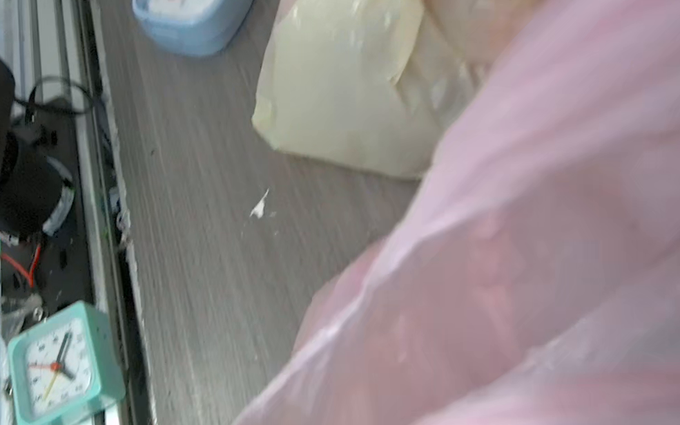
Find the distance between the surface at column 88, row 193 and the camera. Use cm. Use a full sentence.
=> The surface at column 88, row 193 lies at roughly 34.5 centimeters from the camera.
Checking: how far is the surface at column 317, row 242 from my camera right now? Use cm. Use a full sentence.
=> The z-distance from the camera to the surface at column 317, row 242 is 30.4 centimeters.
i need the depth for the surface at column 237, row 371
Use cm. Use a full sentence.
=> The photo places the surface at column 237, row 371 at a depth of 27.8 centimeters.
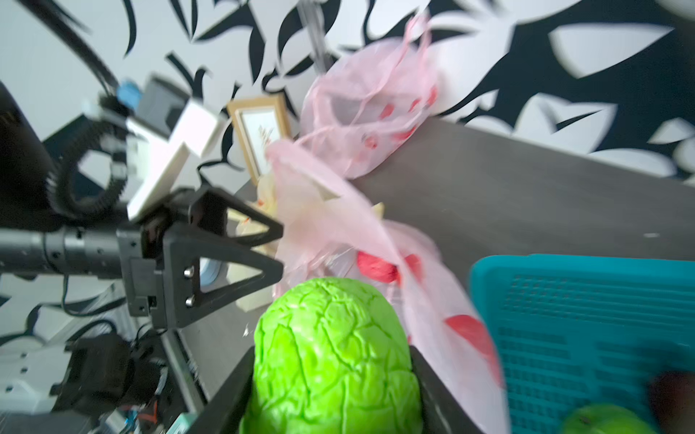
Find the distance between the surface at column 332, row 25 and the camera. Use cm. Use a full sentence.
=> The surface at column 332, row 25 lies at roughly 64.0 centimeters from the camera.
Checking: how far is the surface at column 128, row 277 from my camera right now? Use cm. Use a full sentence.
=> The z-distance from the camera to the surface at column 128, row 277 is 16.1 centimeters.
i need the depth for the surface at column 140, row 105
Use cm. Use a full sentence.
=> The photo places the surface at column 140, row 105 at a depth of 15.3 centimeters.
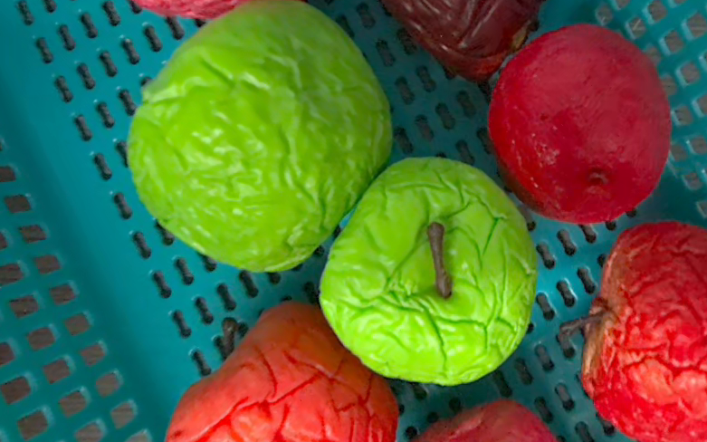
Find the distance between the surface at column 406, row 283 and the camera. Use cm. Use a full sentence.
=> The surface at column 406, row 283 lies at roughly 16.3 centimeters from the camera.
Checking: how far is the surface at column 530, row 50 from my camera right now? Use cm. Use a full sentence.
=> The z-distance from the camera to the surface at column 530, row 50 is 17.1 centimeters.
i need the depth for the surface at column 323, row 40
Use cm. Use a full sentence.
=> The photo places the surface at column 323, row 40 at a depth of 16.9 centimeters.
